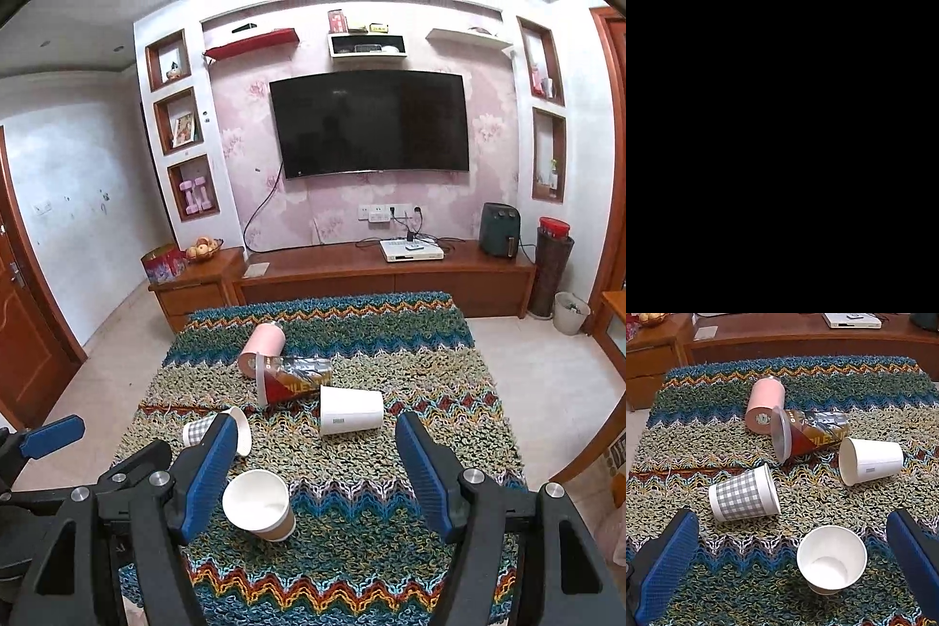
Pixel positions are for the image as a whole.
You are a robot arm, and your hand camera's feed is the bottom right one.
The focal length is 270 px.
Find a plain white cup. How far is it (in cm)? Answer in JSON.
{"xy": [870, 460], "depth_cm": 36.3}
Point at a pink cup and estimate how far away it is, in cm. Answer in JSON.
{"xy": [765, 406], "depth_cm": 43.7}
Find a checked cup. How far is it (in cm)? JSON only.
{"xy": [744, 500], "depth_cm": 32.6}
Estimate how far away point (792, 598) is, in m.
0.292
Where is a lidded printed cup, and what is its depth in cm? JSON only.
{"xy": [809, 436], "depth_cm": 39.6}
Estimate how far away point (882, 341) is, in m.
1.412
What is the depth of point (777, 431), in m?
0.423
